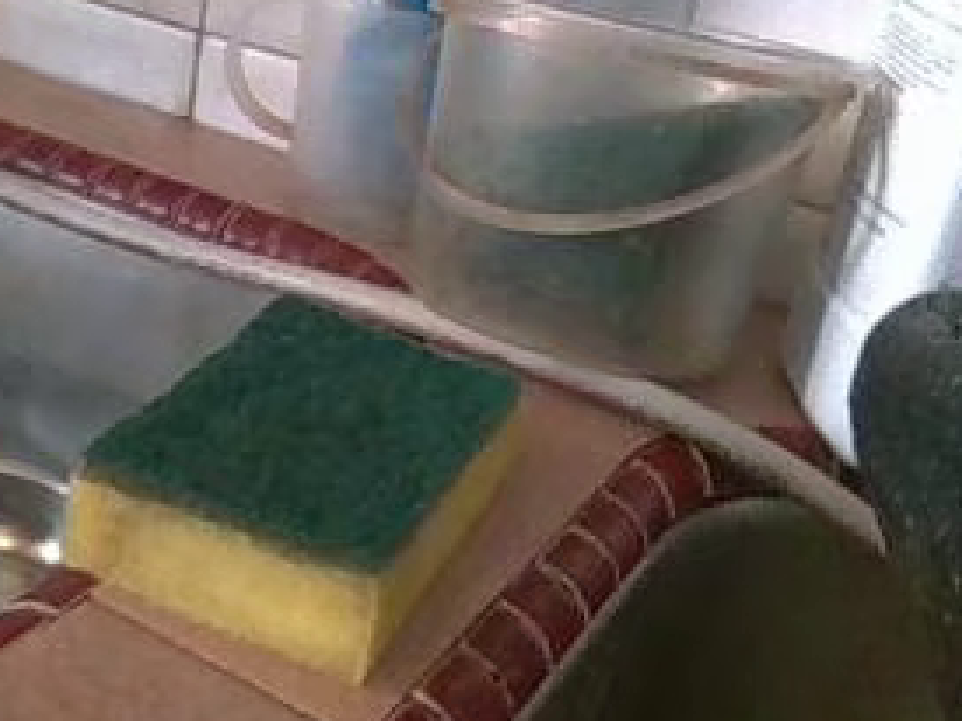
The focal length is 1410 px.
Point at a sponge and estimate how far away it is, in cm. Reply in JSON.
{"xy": [295, 491], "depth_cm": 27.1}
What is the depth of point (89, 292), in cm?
49.7
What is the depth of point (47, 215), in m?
0.487
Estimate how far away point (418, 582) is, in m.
0.273
